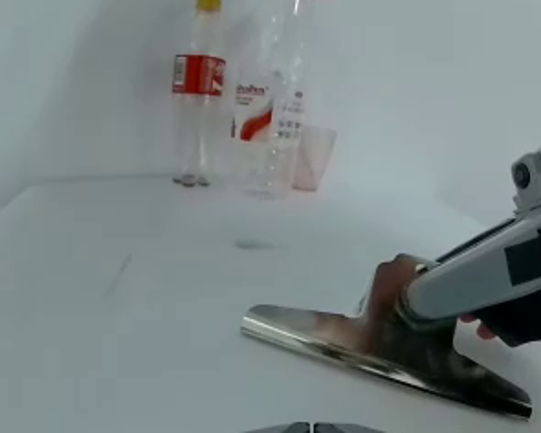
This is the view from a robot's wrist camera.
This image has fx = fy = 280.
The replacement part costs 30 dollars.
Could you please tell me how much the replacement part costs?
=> The replacement part costs 30 dollars.
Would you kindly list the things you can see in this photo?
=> I can see clear plastic bottles, a pinkish translucent cup, and a wide shiny metal tool with a grey handle on a white surface.
Check whether the distance from the camera to the spot at pixel (343, 230) is below 10 centimetres.
=> No.
Please tell me the depth of the point @ (364, 353) as seen from the camera. Answer in cm. Just the number.
=> 12.7
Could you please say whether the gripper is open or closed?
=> I'm afraid I can't tell for certain, because only a small part of what may be the gripper shows at the bottom edge.
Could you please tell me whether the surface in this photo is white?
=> Yes, the surface is white.
